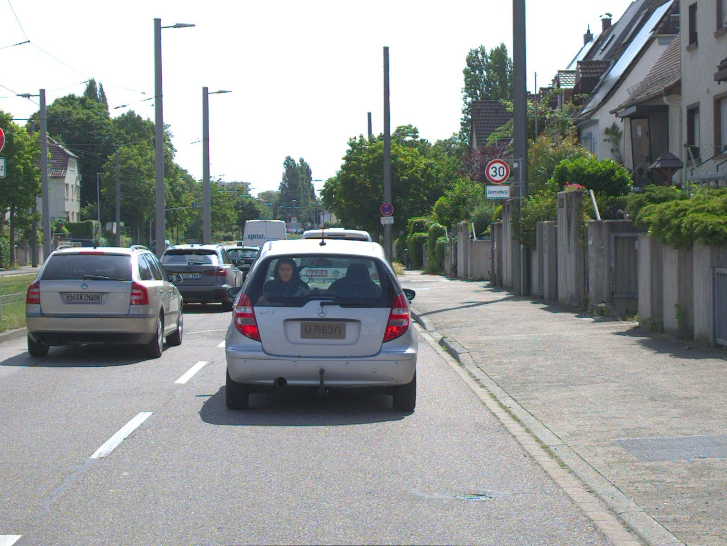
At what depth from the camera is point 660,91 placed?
46.5 m

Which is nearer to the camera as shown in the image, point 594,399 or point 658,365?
point 594,399

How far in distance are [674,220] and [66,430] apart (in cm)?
1168

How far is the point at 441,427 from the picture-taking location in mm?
13154

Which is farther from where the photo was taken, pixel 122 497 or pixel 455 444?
pixel 455 444

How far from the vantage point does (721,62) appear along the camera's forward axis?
3890cm

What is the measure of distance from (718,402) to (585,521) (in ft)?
20.0

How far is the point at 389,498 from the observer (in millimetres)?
9498

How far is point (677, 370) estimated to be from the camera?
1771 centimetres

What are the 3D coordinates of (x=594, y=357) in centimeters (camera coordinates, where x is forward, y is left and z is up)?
(1971, -292, -106)

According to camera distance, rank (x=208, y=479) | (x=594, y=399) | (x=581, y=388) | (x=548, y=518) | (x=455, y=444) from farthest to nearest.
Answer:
(x=581, y=388) → (x=594, y=399) → (x=455, y=444) → (x=208, y=479) → (x=548, y=518)

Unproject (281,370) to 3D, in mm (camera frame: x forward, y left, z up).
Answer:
(13384, 701, -832)

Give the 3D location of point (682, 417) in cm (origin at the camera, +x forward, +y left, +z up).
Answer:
(1356, -277, -125)

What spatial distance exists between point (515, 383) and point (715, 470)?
272 inches

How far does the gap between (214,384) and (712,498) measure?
27.8 feet

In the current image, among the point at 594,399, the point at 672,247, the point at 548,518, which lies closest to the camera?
the point at 548,518

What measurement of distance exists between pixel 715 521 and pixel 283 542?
243 centimetres

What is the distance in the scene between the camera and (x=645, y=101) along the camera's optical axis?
4675 centimetres

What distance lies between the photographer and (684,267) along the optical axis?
22.4 meters

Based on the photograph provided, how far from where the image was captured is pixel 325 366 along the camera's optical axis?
13417 mm

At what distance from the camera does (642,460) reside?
36.2 feet

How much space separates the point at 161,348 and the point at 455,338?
18.1ft

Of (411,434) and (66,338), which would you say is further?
(66,338)
